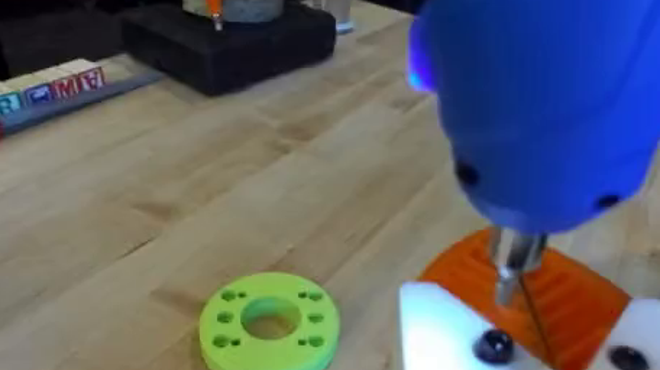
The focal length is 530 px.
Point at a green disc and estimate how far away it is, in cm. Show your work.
Pixel: (265, 359)
Opposite edges: (200, 337), (339, 327)
Apparent size = √((339 - 200)² + (337 - 327)²) = 139 px
True size ≈ 8.6 cm
Distance from the camera = focal length · true size / apparent size = 530 · 8.6 / 139 = 32.8 cm
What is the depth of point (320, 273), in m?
0.406
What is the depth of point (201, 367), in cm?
32.7
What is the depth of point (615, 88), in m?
0.079
